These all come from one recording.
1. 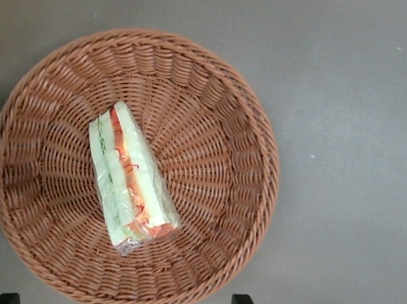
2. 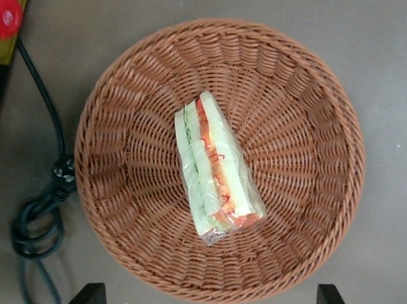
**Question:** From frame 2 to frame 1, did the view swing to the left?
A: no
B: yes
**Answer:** A

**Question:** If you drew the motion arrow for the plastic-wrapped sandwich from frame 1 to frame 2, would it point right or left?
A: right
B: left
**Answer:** A

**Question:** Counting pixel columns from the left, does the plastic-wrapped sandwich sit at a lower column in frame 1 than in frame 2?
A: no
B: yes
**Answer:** B

